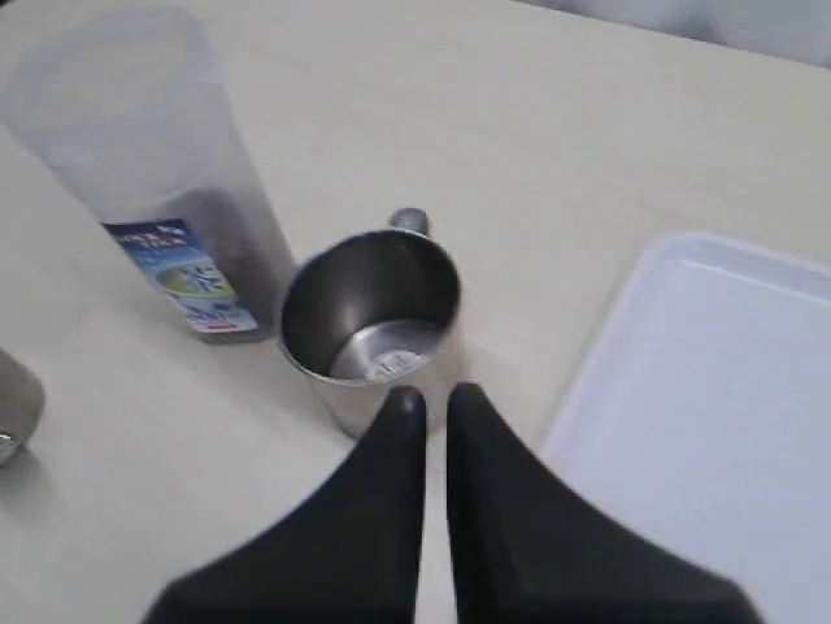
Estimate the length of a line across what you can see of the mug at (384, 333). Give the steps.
Actual size ≈ 10.5 cm
Opposite edges: (333, 246), (438, 426)
Apparent size = √((438 - 333)² + (426 - 246)²) = 208 px
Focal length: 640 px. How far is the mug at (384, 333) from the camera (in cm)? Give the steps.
Distance = focal length × actual size / apparent size = 640 × 10.5 / 208 = 32.3 cm
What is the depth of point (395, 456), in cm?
8.8
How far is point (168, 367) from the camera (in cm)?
37.5
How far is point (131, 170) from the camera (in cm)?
25.4
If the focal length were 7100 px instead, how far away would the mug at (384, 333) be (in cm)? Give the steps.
Distance = focal length × actual size / apparent size = 7100 × 10.5 / 208 = 358.4 cm
